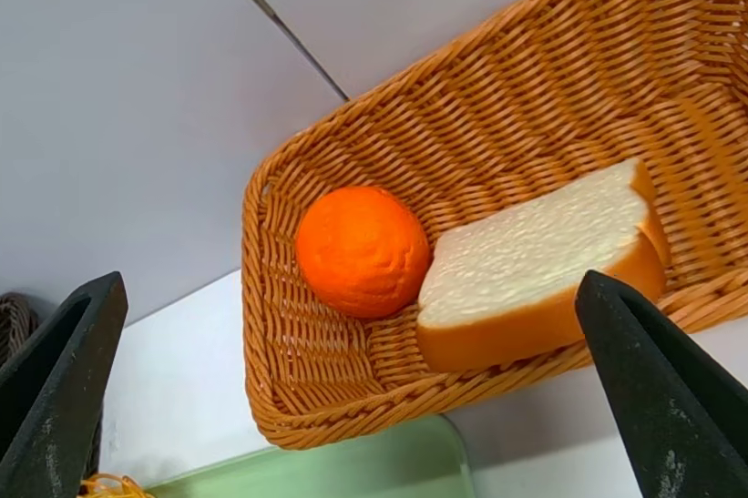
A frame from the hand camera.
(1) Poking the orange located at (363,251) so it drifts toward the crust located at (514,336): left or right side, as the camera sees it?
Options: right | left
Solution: left
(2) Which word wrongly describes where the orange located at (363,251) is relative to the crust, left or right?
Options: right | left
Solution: right
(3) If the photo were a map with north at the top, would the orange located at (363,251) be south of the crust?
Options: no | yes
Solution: no
